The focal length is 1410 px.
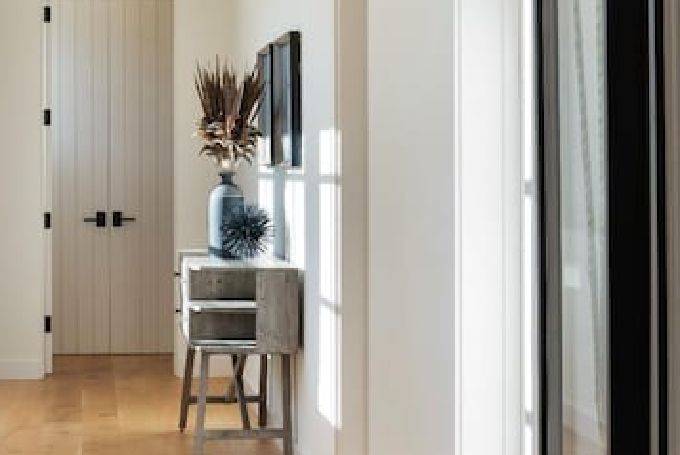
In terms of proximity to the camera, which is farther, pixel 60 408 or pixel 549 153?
pixel 60 408

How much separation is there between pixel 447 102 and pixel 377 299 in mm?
1026

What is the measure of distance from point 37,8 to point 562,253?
22.8 ft

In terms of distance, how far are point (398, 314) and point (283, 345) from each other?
77.1 inches

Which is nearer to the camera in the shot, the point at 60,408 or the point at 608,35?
the point at 608,35

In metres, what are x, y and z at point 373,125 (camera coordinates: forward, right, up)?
(4.26, 0.10, 0.31)

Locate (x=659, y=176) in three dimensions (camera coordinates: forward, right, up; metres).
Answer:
(1.63, 0.37, 0.06)

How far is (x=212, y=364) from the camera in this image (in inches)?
339

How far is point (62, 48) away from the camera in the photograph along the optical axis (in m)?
9.55

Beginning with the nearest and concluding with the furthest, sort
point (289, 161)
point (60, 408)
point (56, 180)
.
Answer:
point (289, 161) < point (60, 408) < point (56, 180)

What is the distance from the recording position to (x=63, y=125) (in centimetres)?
959

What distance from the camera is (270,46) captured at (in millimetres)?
6564

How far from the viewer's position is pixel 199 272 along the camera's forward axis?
610cm

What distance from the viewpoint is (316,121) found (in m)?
5.42

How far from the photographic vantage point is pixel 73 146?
960 centimetres

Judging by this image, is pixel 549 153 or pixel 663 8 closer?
pixel 663 8

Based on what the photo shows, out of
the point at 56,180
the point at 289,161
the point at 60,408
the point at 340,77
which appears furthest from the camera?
the point at 56,180

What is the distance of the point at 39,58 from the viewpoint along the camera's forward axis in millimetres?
8469

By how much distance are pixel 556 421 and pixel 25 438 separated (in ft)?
16.5

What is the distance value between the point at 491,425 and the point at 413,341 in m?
0.51

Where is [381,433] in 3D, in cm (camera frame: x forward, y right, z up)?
(421, 12, -61)

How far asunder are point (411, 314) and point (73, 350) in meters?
6.21

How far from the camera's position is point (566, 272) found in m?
1.94
